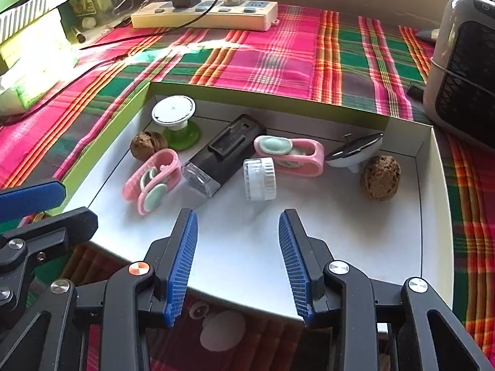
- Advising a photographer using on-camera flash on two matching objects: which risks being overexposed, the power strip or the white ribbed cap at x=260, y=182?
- The white ribbed cap
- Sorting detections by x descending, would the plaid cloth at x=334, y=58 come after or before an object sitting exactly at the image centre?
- Before
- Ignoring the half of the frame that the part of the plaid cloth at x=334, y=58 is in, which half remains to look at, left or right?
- Left
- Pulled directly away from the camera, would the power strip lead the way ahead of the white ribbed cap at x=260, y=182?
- Yes
